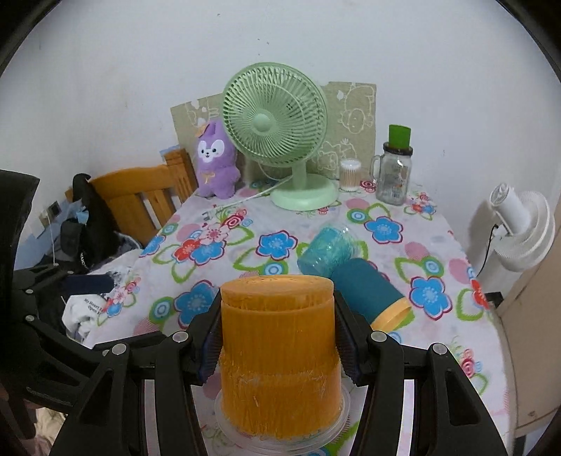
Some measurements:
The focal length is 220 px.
The spot at (163, 116): more than 36 cm from the lens or not? Write 1 for yes and 0 for no. 1
What's the depth to the spot at (177, 348)? Answer in a sentence. The z-distance from the camera to the spot at (177, 348) is 6.5 cm.
Is the spot at (306, 78) farther from the camera than the orange cup located at (281, 354), or is it the other way around? Answer in a sentence. For the spot at (306, 78) versus the orange cup located at (281, 354), the deeper object is the spot at (306, 78).
How far into the scene is the spot at (198, 246), counting from the camera? Answer in a sentence. The spot at (198, 246) has a depth from the camera of 43.4 cm.
camera to the spot at (208, 193) distance pls
Answer in a sentence. Relative to the camera, the spot at (208, 193) sits at a depth of 59.3 cm.
Distance of the spot at (386, 395) from the lens? Answer in a sentence. From where the picture was taken, the spot at (386, 395) is about 4.4 cm away.
